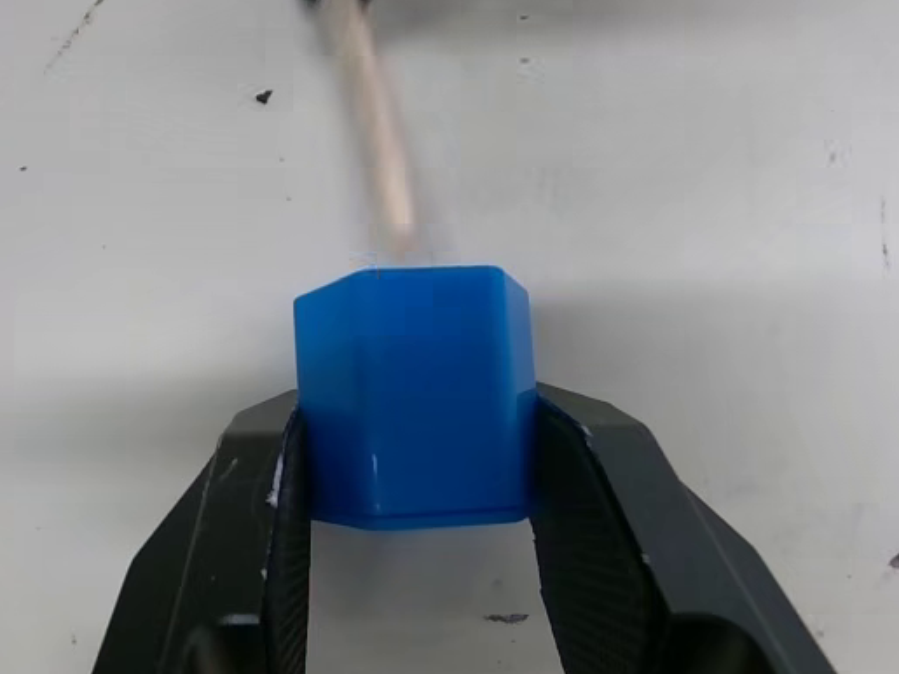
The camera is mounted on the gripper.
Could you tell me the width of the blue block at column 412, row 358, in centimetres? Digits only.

3.1

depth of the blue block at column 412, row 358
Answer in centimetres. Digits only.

8.1

